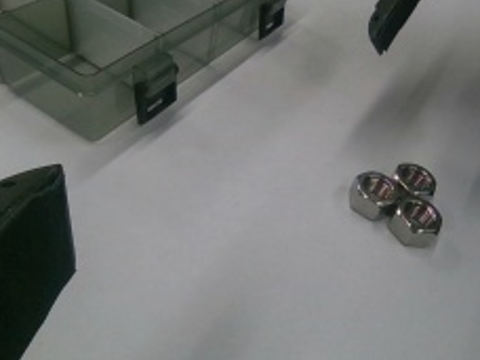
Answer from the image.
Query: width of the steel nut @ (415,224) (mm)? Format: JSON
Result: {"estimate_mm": 20}
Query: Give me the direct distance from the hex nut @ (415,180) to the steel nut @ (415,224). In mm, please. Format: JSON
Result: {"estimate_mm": 30}
